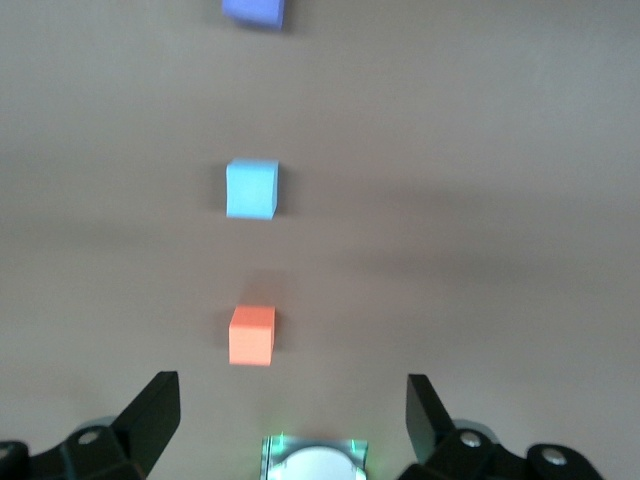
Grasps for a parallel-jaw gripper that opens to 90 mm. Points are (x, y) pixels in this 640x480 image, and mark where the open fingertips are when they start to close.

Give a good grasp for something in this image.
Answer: [[224, 185], [283, 190]]

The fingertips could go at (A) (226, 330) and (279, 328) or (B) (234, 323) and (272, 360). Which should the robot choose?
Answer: A

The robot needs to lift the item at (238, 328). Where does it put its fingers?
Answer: [[227, 333], [279, 335]]

